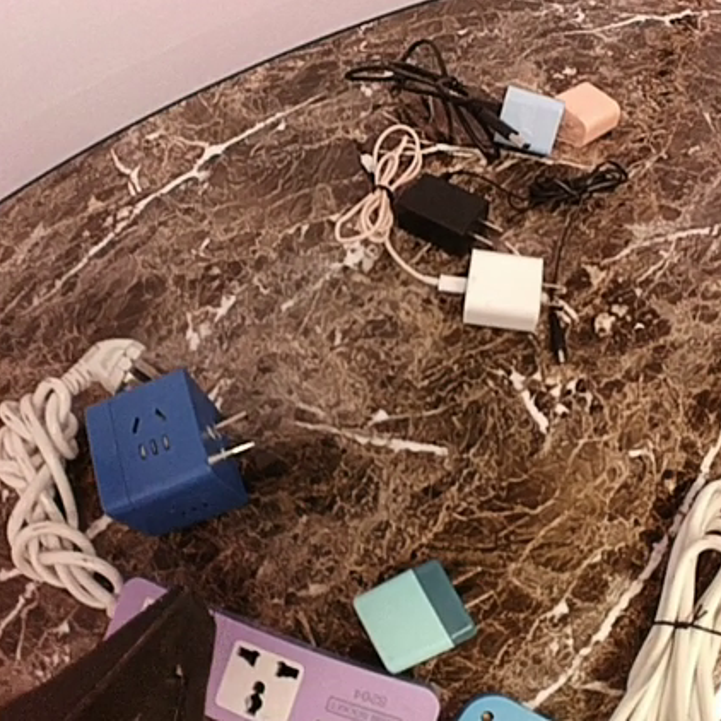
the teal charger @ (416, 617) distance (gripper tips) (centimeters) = 16.4
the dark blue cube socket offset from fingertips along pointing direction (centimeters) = 13.6
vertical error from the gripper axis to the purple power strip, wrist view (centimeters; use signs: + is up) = -14.7
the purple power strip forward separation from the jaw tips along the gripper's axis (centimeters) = 7.0
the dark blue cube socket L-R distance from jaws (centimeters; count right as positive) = -13.5
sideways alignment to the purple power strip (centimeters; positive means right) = -7.9
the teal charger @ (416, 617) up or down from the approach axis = down
